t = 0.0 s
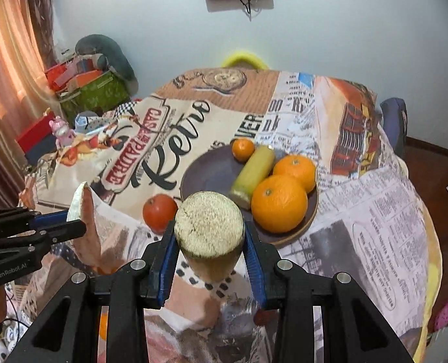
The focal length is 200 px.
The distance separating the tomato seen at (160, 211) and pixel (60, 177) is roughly 0.296 m.
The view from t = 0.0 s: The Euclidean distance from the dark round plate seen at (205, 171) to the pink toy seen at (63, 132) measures 0.872 m.
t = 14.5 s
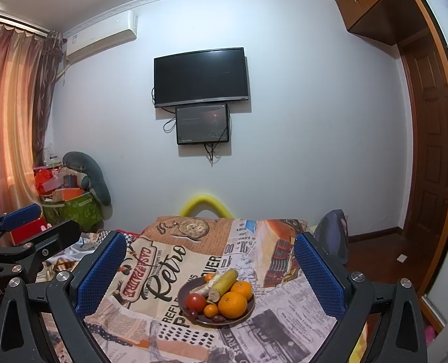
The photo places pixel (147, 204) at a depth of 1.644 m.
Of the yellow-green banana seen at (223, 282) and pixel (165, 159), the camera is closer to the yellow-green banana seen at (223, 282).
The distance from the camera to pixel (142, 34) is 1.360 m.
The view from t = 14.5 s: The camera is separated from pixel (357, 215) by 1.560 m.
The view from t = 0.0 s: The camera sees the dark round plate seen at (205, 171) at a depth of 0.310 m.
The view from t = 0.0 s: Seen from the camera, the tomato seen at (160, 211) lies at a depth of 0.235 m.
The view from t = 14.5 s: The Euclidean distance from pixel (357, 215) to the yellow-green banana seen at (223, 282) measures 1.684 m.
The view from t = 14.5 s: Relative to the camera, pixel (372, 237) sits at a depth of 1.578 m.
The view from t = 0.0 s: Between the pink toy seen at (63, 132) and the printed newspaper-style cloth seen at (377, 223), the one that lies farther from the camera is the pink toy.
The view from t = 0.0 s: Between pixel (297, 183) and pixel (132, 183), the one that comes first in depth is pixel (297, 183).
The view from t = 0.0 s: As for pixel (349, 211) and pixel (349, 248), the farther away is pixel (349, 211).
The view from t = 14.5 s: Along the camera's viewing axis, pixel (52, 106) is 1.522 m out.
